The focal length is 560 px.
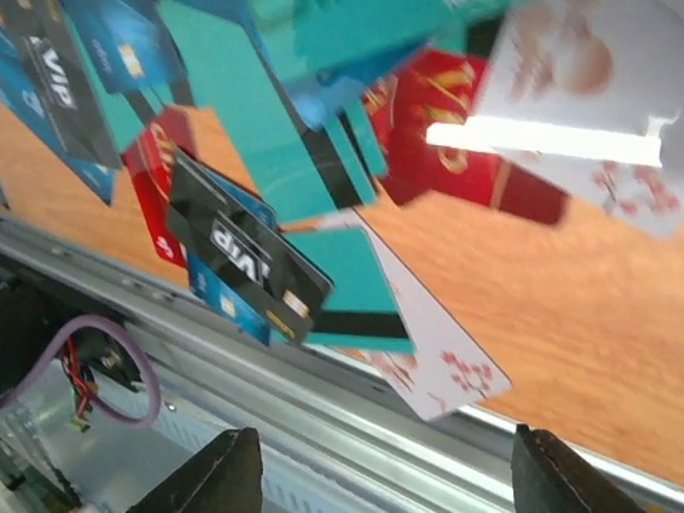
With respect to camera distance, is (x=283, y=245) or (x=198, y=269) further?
(x=198, y=269)

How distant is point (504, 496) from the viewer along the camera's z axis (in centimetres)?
21.6

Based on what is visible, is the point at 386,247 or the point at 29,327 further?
the point at 29,327

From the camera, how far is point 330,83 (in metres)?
0.156

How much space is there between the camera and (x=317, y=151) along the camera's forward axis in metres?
0.180

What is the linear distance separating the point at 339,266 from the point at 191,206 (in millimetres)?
77

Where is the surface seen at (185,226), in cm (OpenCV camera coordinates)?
(-6.9, -1.3, 25.6)

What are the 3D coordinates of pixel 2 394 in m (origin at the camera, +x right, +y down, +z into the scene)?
(-0.228, 0.093, 0.389)

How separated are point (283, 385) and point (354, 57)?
0.597 feet

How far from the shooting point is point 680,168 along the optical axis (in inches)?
4.45

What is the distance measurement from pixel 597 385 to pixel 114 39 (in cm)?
20.7

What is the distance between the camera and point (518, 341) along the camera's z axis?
173 millimetres

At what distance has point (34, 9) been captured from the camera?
0.776 feet

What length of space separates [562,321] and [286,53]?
0.362 feet

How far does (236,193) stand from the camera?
21.9cm

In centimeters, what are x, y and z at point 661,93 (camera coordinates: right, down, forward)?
(6.4, -3.3, 10.8)

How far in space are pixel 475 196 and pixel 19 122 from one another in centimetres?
26.3

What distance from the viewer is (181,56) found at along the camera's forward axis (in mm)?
196

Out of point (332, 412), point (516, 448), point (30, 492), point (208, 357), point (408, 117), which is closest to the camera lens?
point (516, 448)

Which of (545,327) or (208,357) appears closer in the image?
(545,327)

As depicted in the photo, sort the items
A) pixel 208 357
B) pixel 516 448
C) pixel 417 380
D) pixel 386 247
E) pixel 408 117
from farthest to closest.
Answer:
1. pixel 208 357
2. pixel 417 380
3. pixel 386 247
4. pixel 408 117
5. pixel 516 448

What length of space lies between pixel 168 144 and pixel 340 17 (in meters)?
0.115

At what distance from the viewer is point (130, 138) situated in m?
0.246
